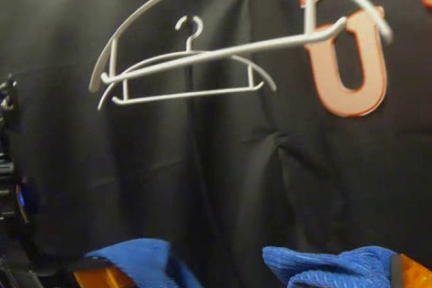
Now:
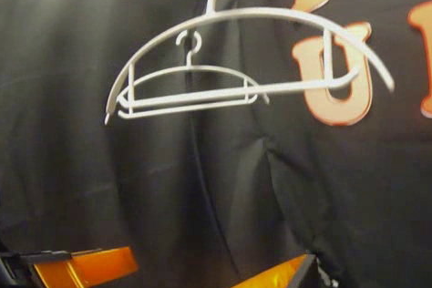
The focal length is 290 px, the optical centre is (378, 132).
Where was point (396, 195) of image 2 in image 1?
[413, 192]
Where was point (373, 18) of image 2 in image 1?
[385, 1]
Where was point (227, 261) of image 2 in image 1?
[227, 263]
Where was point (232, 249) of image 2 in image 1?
[236, 250]
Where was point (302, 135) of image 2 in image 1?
[314, 128]
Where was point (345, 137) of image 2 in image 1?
[359, 129]
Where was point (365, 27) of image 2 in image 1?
[378, 12]
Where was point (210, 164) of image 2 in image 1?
[218, 159]
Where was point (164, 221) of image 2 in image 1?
[168, 218]
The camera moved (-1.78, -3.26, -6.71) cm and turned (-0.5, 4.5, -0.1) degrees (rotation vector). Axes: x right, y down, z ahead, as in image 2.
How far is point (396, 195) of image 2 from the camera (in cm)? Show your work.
In image 1: (413, 192)
Lens distortion: too large to triangulate
Depth by eye ≈ 81.9 cm
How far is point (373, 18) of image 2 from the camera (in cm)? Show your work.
In image 1: (385, 1)
Lens distortion: too large to triangulate
Depth by eye ≈ 75.4 cm
